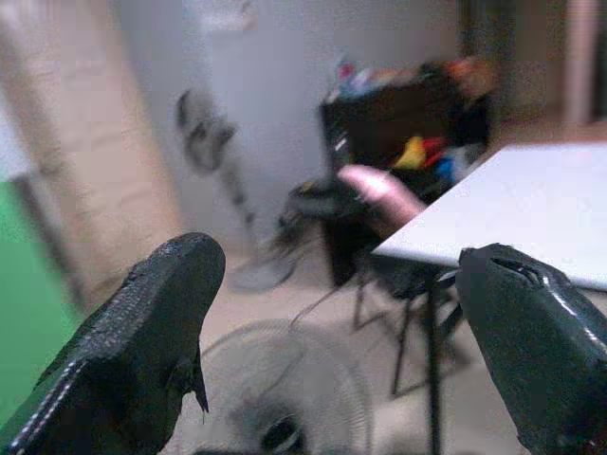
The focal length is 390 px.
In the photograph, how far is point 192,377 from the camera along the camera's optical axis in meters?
0.076

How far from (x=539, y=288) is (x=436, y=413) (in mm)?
793

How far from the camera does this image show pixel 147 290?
0.067 m

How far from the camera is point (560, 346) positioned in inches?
2.53

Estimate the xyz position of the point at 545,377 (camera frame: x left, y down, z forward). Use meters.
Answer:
(-0.041, 0.026, 0.067)

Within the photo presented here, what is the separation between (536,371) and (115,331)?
0.237 feet

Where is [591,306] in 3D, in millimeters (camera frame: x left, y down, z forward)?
(-49, 14, 67)

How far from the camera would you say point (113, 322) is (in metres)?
0.061

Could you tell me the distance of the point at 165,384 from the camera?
6.9 centimetres

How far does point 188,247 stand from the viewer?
8.7 centimetres

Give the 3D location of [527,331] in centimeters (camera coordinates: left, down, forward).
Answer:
(-4.1, 1.9, 7.2)

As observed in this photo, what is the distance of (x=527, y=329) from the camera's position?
0.235ft

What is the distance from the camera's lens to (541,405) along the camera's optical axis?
6.9 centimetres

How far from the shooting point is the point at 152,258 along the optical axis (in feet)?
0.252

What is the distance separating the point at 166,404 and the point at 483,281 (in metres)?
0.070
